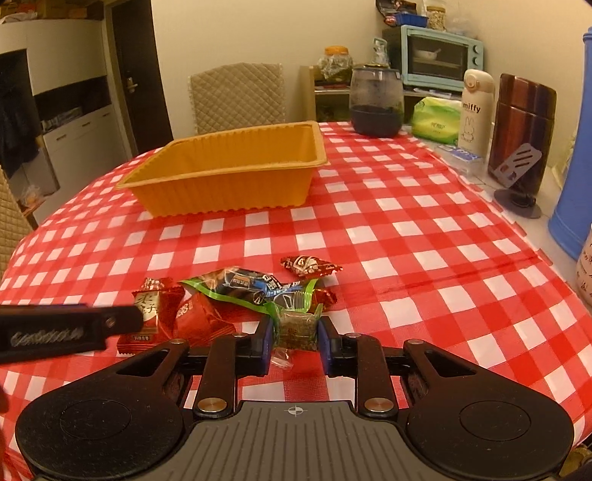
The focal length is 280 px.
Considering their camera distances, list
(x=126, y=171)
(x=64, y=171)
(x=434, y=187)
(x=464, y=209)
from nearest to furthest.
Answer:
(x=464, y=209)
(x=434, y=187)
(x=126, y=171)
(x=64, y=171)

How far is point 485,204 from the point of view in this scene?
0.33 m

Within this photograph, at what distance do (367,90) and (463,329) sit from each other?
525 mm

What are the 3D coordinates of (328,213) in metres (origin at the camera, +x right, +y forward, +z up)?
(0.039, 0.337, 0.033)

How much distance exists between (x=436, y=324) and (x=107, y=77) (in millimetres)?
3525

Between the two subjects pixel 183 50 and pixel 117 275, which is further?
pixel 183 50

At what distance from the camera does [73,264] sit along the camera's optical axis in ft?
0.97

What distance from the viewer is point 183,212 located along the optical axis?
0.36 meters

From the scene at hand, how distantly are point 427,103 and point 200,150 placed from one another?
0.52m

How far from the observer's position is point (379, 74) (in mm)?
512

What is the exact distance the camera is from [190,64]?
1.20 m

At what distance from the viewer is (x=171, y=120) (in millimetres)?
1361

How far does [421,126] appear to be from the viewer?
0.59 metres

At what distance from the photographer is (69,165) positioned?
1.81m

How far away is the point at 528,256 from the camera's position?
0.785 ft

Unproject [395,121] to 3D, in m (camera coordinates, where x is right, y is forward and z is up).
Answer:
(0.218, 0.560, 0.264)

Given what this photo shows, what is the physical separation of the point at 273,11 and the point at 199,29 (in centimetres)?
38.6

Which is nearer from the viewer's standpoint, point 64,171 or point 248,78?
point 248,78

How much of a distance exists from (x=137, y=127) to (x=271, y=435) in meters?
3.56

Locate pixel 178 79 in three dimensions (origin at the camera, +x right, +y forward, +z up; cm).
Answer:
(-61.7, 124.2, 86.2)

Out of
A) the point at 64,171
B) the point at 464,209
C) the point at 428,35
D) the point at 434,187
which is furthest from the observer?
the point at 64,171

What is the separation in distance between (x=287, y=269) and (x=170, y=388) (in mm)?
193
